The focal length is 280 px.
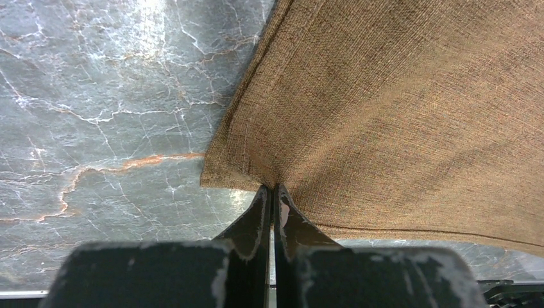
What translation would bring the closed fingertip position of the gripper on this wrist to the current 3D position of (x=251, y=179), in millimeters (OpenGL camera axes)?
(-13, 4, -13)

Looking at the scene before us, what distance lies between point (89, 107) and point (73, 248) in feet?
0.397

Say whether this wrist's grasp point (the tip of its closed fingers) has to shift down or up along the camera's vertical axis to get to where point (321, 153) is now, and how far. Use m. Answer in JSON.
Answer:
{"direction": "up", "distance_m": 0.020}

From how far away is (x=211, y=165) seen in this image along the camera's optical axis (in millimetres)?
153

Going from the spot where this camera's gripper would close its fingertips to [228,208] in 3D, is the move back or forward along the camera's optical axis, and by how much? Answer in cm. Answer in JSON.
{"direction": "forward", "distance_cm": 3.5}

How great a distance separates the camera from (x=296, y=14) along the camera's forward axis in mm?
107

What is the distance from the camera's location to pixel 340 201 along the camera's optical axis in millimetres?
186

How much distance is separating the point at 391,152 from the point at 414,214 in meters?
0.080

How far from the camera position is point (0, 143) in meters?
0.125

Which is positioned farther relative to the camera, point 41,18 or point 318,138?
point 318,138

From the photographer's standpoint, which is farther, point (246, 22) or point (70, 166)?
point (70, 166)

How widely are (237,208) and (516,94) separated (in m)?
0.178

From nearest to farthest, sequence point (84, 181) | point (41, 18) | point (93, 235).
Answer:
point (41, 18)
point (84, 181)
point (93, 235)

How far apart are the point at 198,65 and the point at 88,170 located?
0.085 meters

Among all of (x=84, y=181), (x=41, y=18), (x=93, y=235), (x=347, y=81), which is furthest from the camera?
(x=93, y=235)

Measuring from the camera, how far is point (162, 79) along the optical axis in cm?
11.7

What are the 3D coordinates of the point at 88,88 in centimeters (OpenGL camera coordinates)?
(-7.9, 2.8, -11.5)

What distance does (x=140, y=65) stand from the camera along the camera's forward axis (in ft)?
0.367

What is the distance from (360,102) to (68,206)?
173mm

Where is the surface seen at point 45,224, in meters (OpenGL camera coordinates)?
(-0.140, -0.043, -0.167)

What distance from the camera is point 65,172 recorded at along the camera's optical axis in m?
0.142

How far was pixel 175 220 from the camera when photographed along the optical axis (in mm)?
183

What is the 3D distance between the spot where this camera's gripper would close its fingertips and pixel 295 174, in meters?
0.019

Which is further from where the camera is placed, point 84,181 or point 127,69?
point 84,181

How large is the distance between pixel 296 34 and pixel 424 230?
211mm

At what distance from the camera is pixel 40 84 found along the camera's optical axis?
4.35 inches

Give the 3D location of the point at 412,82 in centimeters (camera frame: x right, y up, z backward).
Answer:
(6.7, 3.6, -13.6)
